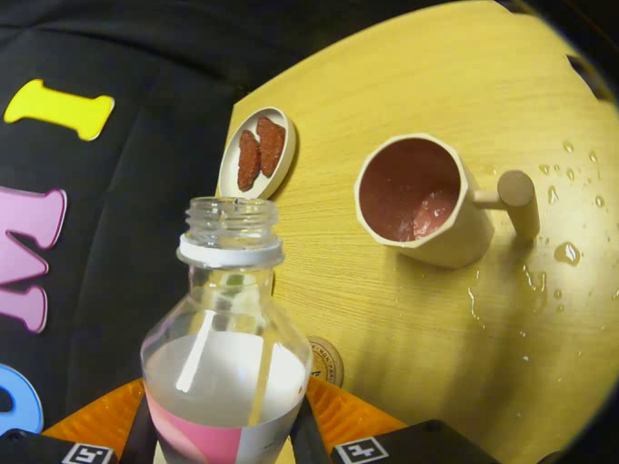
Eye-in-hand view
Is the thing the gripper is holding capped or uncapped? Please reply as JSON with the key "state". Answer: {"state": "uncapped"}
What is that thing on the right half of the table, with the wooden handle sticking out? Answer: It is a light-coloured mug with a faceted rim and a reddish-brown inside.
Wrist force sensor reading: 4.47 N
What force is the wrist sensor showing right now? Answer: 4.47 N
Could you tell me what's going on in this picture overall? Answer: A gripper with orange fingers holds a clear plastic bottle over a pale wooden table. On the table are a mug and a small dish with two reddish-brown pieces, and drops of liquid are scattered on the right. Dark cloth with colourful letter-like shapes is on the left.
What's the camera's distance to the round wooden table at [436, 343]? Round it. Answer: ~0.23 meters.
